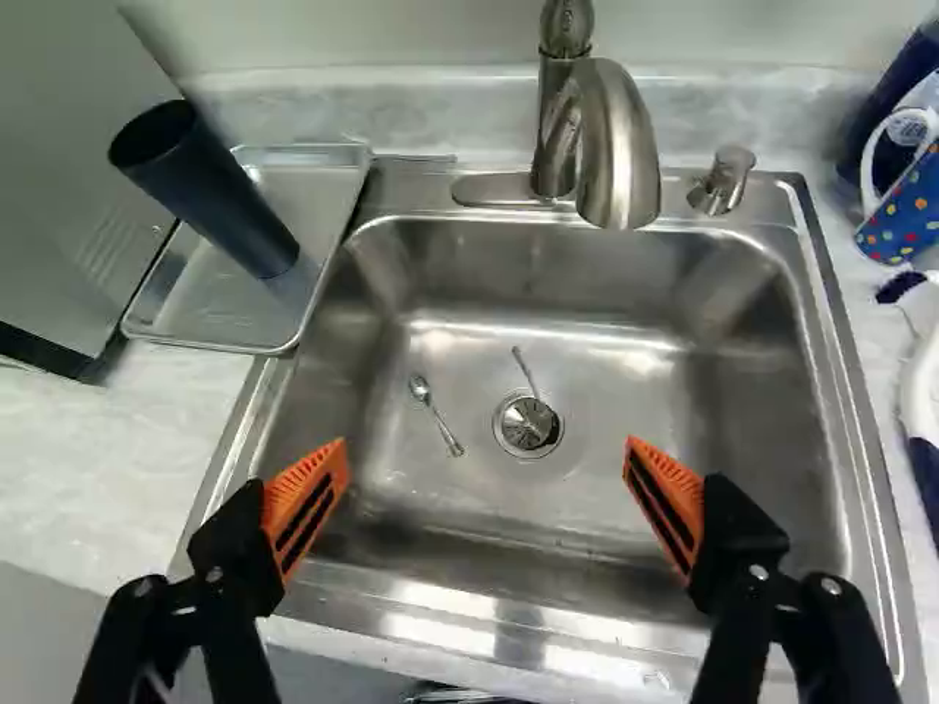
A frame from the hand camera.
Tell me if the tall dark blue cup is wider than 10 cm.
no

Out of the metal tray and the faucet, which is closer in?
the faucet

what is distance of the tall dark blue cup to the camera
roughly 33.7 cm

